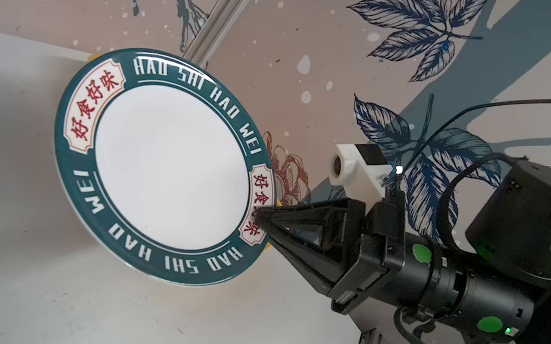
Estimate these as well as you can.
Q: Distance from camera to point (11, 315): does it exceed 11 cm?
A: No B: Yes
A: B
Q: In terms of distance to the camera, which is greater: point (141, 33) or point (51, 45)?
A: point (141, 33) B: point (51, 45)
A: A
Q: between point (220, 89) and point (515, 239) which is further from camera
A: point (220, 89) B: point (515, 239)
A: A
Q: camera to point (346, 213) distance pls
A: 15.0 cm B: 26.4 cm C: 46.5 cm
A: B
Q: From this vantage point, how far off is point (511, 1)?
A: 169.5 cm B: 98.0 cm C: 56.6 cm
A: C
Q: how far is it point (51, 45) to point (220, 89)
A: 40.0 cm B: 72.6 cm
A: A
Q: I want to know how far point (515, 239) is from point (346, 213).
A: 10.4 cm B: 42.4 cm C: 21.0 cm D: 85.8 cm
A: A
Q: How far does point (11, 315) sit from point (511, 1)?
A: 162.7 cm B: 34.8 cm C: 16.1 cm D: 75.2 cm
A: D
